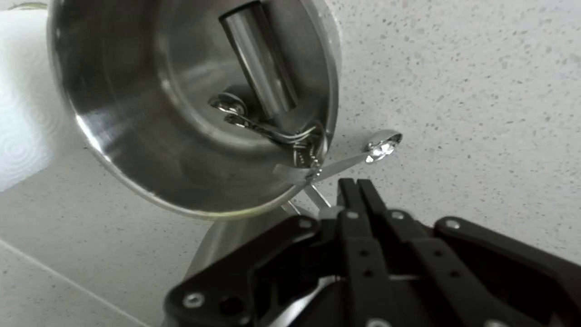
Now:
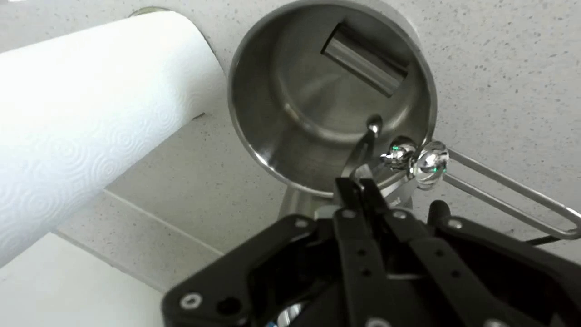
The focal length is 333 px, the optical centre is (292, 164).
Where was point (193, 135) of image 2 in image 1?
[89, 168]
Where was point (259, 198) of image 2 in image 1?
[171, 249]
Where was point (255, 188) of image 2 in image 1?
[165, 238]
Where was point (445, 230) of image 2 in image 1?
on the gripper
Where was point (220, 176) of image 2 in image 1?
[122, 220]
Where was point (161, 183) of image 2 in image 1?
[46, 222]
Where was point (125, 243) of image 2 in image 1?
out of view
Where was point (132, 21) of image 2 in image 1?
out of view
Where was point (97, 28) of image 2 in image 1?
out of view
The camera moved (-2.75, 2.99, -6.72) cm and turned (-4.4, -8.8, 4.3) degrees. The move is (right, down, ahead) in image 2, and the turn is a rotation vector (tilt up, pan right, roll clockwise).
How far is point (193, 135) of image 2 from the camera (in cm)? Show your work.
In image 1: (89, 168)
Lens distortion: small
Without the rotation = (89, 168) rotated by (4.4, 8.8, -4.3) degrees = (153, 155)
Disparity in x = 153 - 193 = -40 px
Pixels from centre = 153 - 292 = -139 px
Depth = (focal length · move right - pixels from centre · move ahead) / disparity = (333 · (-2.75) - (-139) · (-6.72)) / (-40) = (-915.75 - 934.08) / (-40) = -1849.83 / (-40) = 46.2 cm
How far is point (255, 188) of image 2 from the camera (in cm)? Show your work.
In image 1: (165, 238)
Lens distortion: small
Without the rotation = (165, 238) rotated by (4.4, 8.8, -4.3) degrees = (227, 216)
Disparity in x = 227 - 255 = -28 px
Pixels from centre = 227 - 292 = -65 px
Depth = (focal length · move right - pixels from centre · move ahead) / disparity = (333 · (-2.75) - (-65) · (-6.72)) / (-28) = (-915.75 - 436.8) / (-28) = -1352.55 / (-28) = 48.3 cm
